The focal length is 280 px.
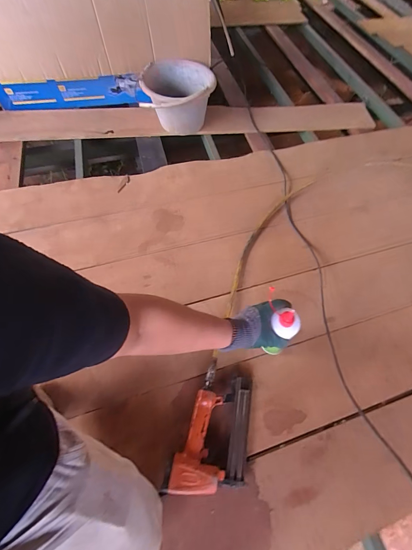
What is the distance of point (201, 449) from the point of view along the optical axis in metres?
0.644

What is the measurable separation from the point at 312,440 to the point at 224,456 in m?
0.207

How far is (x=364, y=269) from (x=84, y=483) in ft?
2.736

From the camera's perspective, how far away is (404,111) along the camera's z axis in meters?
1.322

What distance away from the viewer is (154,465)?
0.643 meters

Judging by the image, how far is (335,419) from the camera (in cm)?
68.0

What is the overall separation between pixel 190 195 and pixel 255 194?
0.234 metres

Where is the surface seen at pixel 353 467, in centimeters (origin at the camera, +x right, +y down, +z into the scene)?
(32.6, 41.4, 63.0)

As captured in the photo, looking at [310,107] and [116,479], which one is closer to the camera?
[116,479]

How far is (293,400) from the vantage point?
710mm

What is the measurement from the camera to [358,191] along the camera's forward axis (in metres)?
0.937

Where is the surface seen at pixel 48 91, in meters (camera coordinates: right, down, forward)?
(-0.609, -0.728, 1.106)

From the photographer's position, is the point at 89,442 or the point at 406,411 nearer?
the point at 89,442

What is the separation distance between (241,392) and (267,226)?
1.671ft

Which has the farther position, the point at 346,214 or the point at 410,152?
the point at 410,152

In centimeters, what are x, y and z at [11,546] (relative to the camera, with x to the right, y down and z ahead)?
(-23.3, 32.8, 41.6)

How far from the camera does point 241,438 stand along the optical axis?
0.668 meters

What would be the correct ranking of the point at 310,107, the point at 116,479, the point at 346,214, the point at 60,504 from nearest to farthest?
the point at 60,504 → the point at 116,479 → the point at 346,214 → the point at 310,107

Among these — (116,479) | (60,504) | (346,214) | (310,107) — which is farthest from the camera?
(310,107)

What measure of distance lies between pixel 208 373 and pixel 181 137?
0.926m

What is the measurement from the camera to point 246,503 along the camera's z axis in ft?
2.066

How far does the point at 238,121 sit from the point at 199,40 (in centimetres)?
33.3

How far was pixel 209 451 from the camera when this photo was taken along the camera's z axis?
0.659 metres
